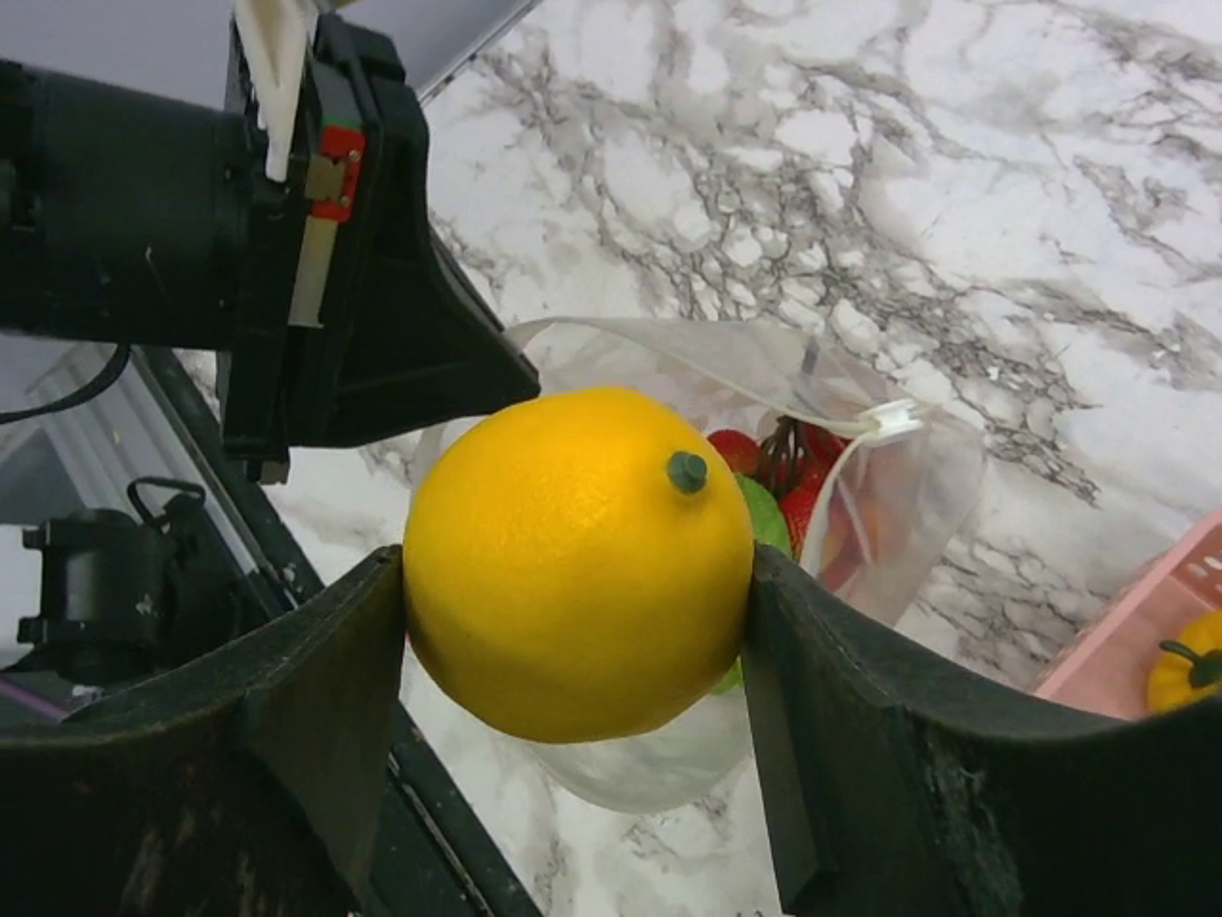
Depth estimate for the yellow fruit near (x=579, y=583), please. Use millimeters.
about 115 mm
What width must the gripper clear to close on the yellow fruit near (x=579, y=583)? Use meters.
about 0.059 m
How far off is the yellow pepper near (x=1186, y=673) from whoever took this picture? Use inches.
about 13.2 in
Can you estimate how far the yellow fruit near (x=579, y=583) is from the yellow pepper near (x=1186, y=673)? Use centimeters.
about 35.3 cm
